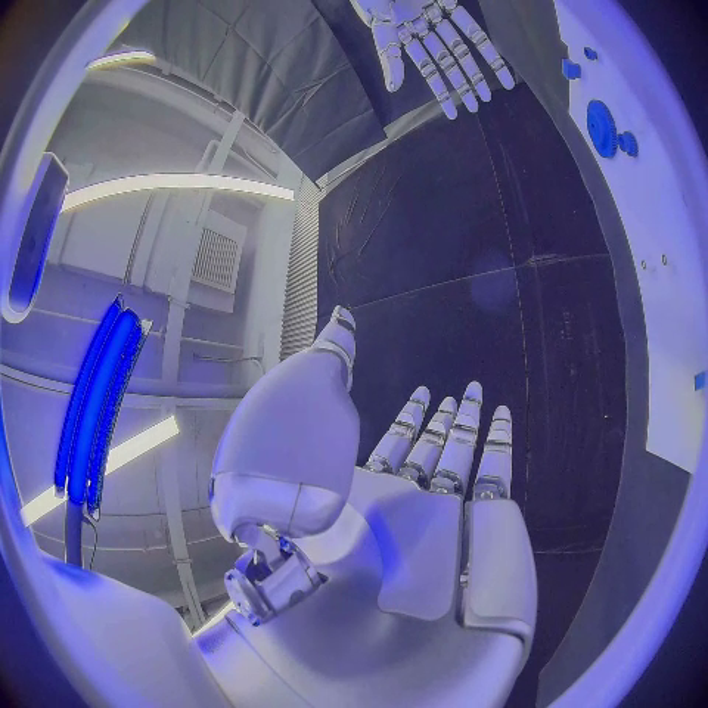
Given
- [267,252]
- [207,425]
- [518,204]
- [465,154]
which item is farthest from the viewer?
[267,252]

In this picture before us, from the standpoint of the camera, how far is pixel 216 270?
1.64 metres

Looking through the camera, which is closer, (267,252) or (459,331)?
(459,331)

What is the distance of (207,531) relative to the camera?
1.32 metres

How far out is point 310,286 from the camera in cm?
133.4

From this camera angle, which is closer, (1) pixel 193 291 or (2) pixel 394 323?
(2) pixel 394 323

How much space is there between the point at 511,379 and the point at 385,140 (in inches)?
45.28

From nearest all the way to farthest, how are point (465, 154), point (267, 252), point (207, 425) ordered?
point (465, 154)
point (207, 425)
point (267, 252)

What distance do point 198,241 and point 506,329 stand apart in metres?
2.27

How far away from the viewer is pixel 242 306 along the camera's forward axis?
74.00 inches

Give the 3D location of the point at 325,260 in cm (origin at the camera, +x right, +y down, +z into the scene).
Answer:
(-20.4, -48.3, 117.7)

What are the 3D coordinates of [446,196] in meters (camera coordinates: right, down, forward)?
(0.349, -0.508, 0.648)

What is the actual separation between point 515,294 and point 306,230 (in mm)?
1465

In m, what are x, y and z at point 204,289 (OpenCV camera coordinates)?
(-1.501, -0.525, 1.566)

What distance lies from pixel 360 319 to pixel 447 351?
0.44 m

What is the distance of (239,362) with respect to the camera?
1.90 meters

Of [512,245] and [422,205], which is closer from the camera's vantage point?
[512,245]

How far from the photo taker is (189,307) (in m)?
1.46

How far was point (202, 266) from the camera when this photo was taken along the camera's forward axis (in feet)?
4.98

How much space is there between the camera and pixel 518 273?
1.541 feet

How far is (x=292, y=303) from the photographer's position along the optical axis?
1496 mm

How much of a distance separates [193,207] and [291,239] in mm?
966

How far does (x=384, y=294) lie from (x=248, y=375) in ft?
5.20
